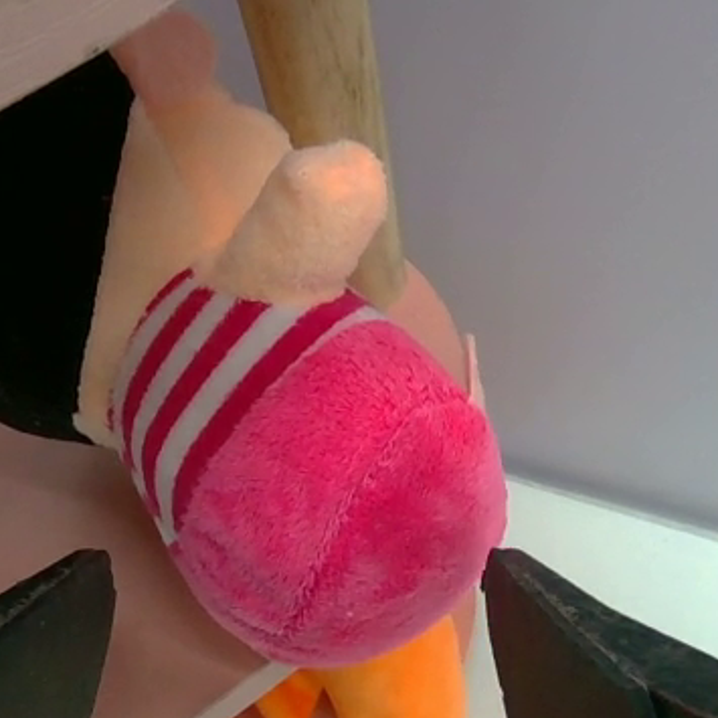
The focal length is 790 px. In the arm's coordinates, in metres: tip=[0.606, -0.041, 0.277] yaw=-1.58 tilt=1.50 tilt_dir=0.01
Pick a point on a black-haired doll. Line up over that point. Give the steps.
Black-haired doll: at (304, 466)
Where the gripper would land: (298, 562)
Offset right in the image ≈ 0.005 m
Offset up in the image ≈ 0.008 m
Image right, in the arm's axes = (cos(yaw), sin(yaw)) = (cos(-1.58), sin(-1.58)) = (-0.009, -1.000)
Image up, in the arm's axes = (-sin(yaw), cos(yaw)) = (1.000, -0.009)
Move = offset right * image right + offset up * image up = 0.005 * (-0.009, -1.000) + 0.008 * (1.000, -0.009) = (0.008, -0.005) m
Target = tip + move = (0.606, -0.041) + (0.008, -0.005) = (0.614, -0.046) m
Length of the move = sqrt(0.008^2 + (-0.005)^2) = 0.009 m
Lined up to begin with (within 0.02 m)? 0.009 < 0.02, so yes
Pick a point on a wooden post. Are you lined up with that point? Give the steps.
Wooden post: at (314, 71)
Where the gripper would land: (298, 562)
Offset right in the image ≈ 0.009 m
Offset up in the image ≈ 0.100 m
Image right, in the arm's axes = (cos(yaw), sin(yaw)) = (cos(-1.58), sin(-1.58)) = (-0.009, -1.000)
Image up, in the arm's axes = (-sin(yaw), cos(yaw)) = (1.000, -0.009)
Move = offset right * image right + offset up * image up = 0.009 * (-0.009, -1.000) + 0.100 * (1.000, -0.009) = (0.100, -0.010) m
Target = tip + move = (0.606, -0.041) + (0.100, -0.010) = (0.706, -0.051) m
Length of the move = sqrt(0.100^2 + (-0.010)^2) = 0.100 m
Lined up (within 0.02 m)? 0.100 >= 0.02, so no
